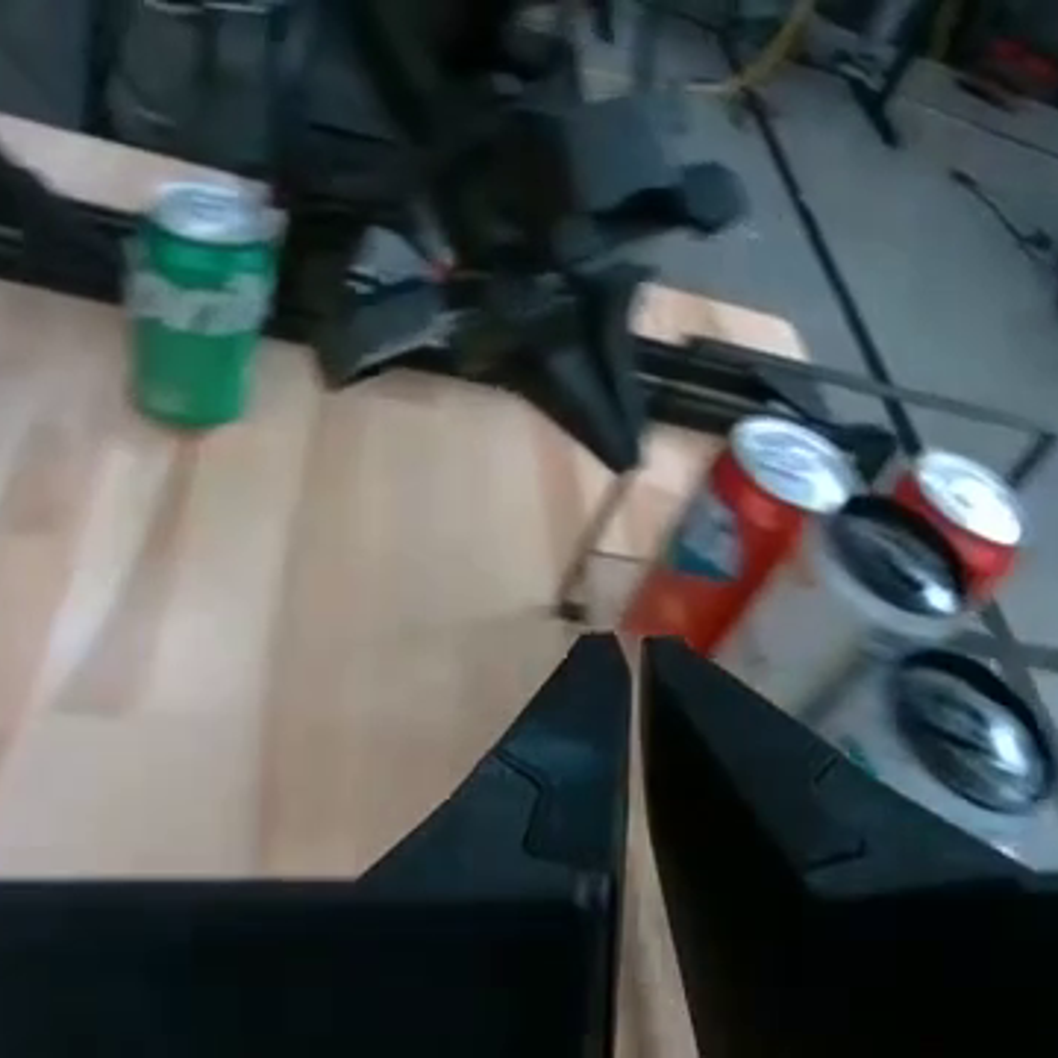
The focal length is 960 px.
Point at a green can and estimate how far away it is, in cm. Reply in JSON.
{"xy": [204, 248], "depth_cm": 44.3}
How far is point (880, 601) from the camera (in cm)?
30.0
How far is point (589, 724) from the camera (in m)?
0.08
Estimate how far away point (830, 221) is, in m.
3.39
